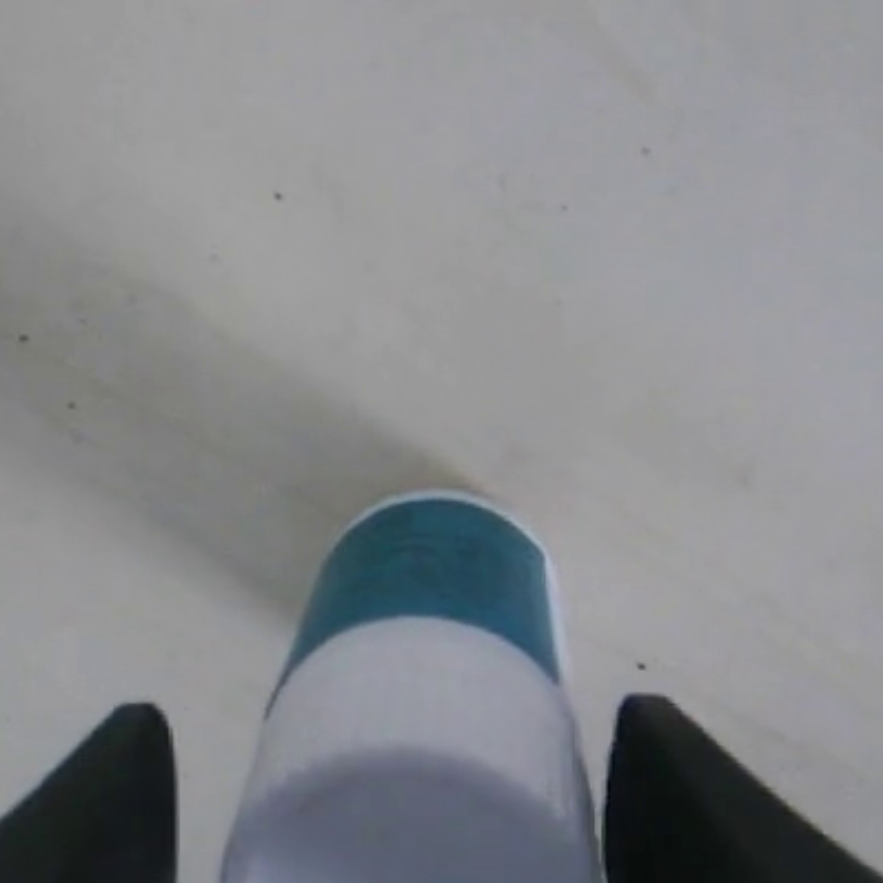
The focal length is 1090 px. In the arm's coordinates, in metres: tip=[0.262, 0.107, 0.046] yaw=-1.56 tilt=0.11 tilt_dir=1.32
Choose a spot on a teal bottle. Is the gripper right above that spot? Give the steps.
Teal bottle: pixel (427, 666)
Going straight down, the gripper lands at: (388, 776)
Gap right in the image ~ 0.004 m
Gap up in the image ~ 0.016 m
Image right, in the arm's axes = (cos(yaw), sin(yaw)) = (cos(-1.56), sin(-1.56)) = (0.011, -1.000)
Image up, in the arm's axes = (-sin(yaw), cos(yaw)) = (1.000, 0.011)
Move = gap right * image right + gap up * image up = 0.004 * (0.011, -1.000) + 0.016 * (1.000, 0.011) = (0.016, -0.004) m
New position = tip + move = (0.262, 0.107) + (0.016, -0.004) = (0.278, 0.103) m
Distance to move = sqrt(0.016**2 + (-0.004)**2) = 0.016 m
Lined up (within 0.02 m)? 0.016 < 0.02, so yes
